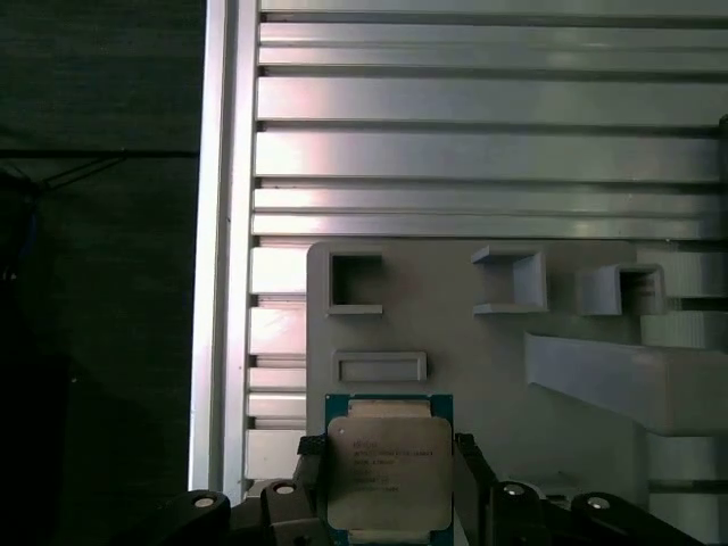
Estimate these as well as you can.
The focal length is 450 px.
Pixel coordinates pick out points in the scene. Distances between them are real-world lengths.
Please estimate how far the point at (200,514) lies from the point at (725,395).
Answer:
Around 6.6 inches.
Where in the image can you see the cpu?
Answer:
(389,472)
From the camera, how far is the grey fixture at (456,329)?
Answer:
Around 11.5 inches.
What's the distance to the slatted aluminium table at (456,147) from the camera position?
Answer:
Around 12.2 inches.
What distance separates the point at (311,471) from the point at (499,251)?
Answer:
Around 6.9 inches.
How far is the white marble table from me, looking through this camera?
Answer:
No white marble table in this image.
